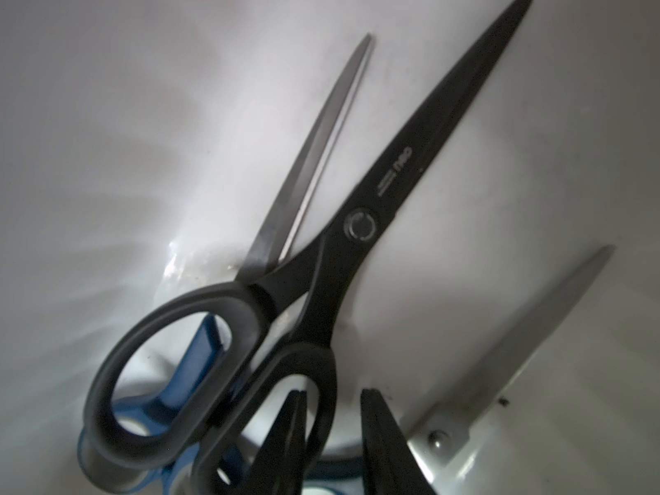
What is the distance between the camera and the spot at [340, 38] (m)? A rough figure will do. 0.08 m.
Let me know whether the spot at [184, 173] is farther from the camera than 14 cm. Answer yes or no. No.
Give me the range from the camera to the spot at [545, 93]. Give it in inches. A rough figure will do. 3 in.
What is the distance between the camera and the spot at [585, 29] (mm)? 76 mm.
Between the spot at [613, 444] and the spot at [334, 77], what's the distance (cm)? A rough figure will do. 14 cm.
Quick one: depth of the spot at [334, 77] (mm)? 82 mm.
